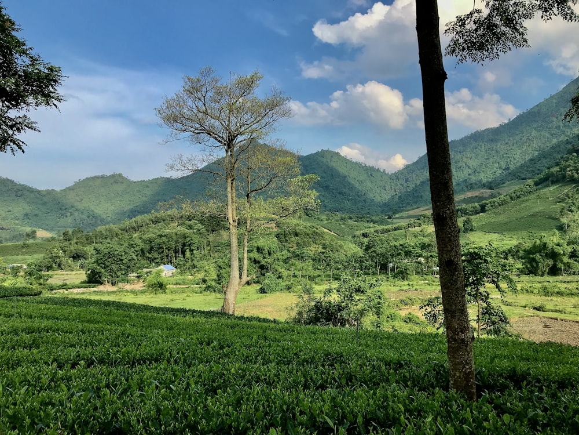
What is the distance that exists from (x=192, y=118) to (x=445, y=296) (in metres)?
13.5

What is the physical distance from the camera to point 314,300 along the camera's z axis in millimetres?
18203

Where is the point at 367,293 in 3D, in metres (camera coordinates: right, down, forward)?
(4.19, 4.03, 16.38)

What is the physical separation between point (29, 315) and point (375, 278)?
15880mm

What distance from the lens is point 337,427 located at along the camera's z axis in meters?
2.14

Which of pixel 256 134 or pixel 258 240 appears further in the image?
pixel 258 240

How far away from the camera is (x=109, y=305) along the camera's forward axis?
12.9m

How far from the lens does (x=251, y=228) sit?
14945mm

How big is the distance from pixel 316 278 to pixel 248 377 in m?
66.2

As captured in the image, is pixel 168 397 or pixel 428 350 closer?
pixel 168 397

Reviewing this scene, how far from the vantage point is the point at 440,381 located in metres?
2.97

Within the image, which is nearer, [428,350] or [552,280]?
[428,350]

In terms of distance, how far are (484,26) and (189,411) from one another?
5182mm

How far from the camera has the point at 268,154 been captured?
1489cm

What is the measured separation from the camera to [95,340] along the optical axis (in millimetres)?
4793

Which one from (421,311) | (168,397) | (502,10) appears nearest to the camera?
(168,397)

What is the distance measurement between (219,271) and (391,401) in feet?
204

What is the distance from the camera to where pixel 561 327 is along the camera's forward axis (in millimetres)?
26656

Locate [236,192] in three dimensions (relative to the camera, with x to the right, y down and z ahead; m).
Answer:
(-2.55, -1.19, 14.79)

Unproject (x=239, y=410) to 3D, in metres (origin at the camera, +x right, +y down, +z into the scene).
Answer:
(-0.38, 1.46, 2.33)

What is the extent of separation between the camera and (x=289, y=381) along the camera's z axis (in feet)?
10.1

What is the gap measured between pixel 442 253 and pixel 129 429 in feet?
8.66

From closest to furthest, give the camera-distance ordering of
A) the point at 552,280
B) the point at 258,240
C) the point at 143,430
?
the point at 143,430 < the point at 258,240 < the point at 552,280
